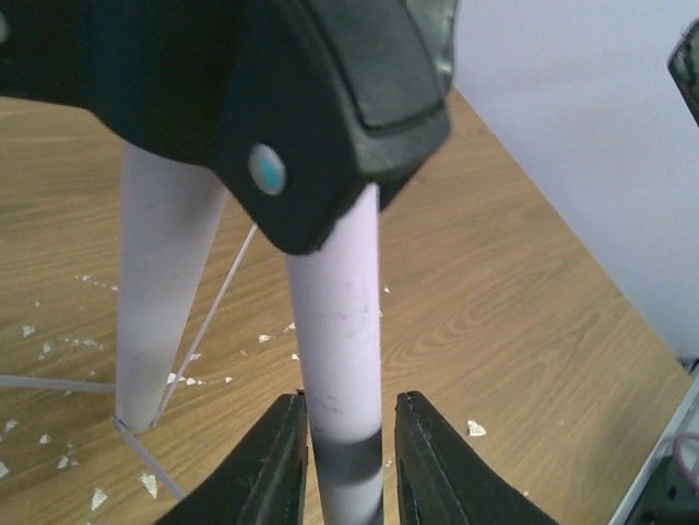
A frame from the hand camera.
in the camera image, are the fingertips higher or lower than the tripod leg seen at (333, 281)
lower
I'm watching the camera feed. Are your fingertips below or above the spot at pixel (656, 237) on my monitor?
below
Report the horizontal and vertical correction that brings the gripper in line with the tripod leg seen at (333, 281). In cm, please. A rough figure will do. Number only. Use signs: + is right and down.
[+0, -5]
